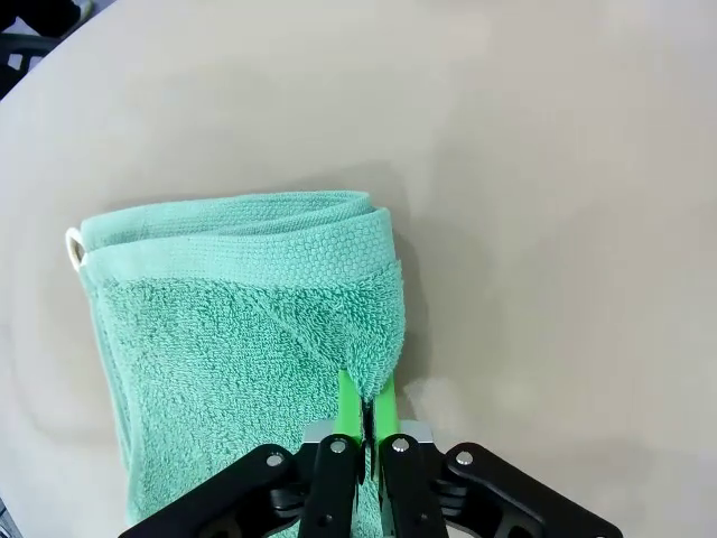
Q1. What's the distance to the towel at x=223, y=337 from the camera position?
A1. Around 15.6 cm.

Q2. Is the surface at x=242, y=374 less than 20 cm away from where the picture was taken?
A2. Yes.

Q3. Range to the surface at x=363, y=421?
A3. Around 12.2 cm.

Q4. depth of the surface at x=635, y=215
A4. Around 13.0 cm.

